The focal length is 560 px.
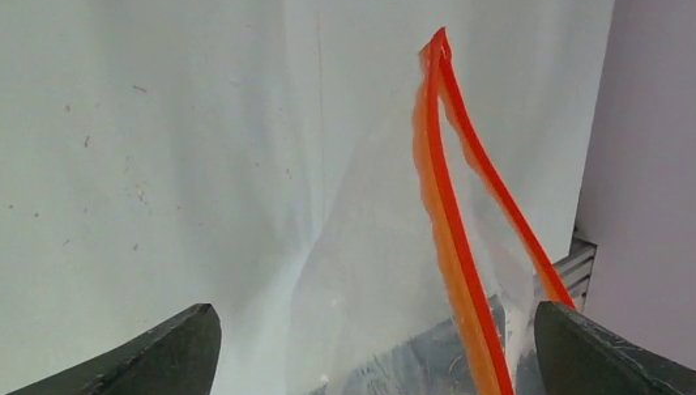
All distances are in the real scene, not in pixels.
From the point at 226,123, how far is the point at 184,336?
22.6 centimetres

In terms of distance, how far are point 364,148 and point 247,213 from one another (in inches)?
4.20

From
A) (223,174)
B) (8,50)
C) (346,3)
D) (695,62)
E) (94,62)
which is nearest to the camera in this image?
(8,50)

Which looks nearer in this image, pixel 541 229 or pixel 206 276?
pixel 206 276

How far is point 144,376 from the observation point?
0.333 ft

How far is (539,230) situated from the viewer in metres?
0.655

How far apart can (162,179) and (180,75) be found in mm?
57

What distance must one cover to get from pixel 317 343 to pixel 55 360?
180 millimetres

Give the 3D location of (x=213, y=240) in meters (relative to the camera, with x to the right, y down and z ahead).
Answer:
(-0.081, 0.026, 0.346)

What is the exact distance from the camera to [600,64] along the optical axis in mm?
654

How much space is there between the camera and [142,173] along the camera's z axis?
0.307 metres

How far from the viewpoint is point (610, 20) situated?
2.111 ft

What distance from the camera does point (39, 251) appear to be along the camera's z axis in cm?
28.0

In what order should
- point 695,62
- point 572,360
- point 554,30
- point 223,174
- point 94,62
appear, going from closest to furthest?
point 572,360
point 94,62
point 223,174
point 554,30
point 695,62

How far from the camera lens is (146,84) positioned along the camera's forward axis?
0.297 m

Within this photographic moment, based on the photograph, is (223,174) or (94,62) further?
(223,174)

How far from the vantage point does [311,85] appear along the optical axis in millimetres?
370

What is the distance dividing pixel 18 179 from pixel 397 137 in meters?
0.258

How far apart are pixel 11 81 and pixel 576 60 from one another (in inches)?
21.33

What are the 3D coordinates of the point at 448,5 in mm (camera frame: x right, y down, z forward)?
(78, -147, 444)

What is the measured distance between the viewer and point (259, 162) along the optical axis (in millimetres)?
356

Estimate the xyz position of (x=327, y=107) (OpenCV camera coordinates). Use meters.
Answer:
(-0.013, -0.059, 0.383)

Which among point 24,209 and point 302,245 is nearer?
point 24,209
